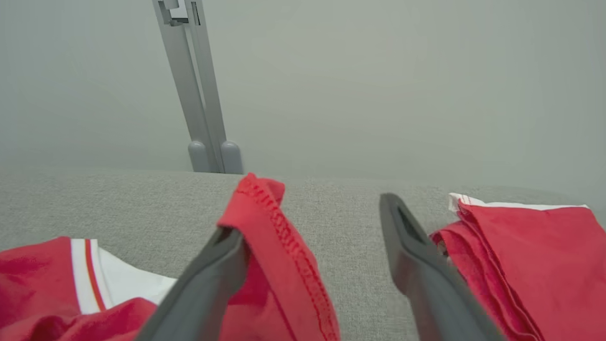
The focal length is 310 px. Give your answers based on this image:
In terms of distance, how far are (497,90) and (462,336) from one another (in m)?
0.611

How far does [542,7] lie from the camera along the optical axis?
46.5cm

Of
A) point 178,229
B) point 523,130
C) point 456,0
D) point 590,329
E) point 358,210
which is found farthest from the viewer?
point 523,130

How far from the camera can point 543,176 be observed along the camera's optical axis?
650 mm

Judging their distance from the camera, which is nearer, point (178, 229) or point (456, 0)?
point (178, 229)

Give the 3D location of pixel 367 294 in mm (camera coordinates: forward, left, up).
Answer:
(230, -49, -95)

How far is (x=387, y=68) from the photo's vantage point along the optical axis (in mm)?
539

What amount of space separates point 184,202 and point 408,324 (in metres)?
0.238

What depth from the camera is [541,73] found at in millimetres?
525

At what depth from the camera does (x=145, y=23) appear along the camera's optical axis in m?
0.521

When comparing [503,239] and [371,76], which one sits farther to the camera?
[371,76]

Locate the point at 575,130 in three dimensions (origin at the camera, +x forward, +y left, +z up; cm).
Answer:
(58.2, -53.6, 7.9)

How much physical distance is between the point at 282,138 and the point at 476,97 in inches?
14.86

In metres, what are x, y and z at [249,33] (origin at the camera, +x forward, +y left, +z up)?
(0.520, 0.090, 0.230)

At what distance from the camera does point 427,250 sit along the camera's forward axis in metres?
0.080

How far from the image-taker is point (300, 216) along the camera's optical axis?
300mm

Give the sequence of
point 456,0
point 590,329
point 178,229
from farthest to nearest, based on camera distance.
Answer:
point 456,0, point 178,229, point 590,329

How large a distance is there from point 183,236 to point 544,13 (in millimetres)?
609

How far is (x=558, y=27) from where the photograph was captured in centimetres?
47.9

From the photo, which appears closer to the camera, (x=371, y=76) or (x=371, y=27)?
(x=371, y=27)

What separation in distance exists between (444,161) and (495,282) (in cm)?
50.1

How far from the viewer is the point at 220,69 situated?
56.2 cm

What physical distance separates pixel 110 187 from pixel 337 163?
439mm
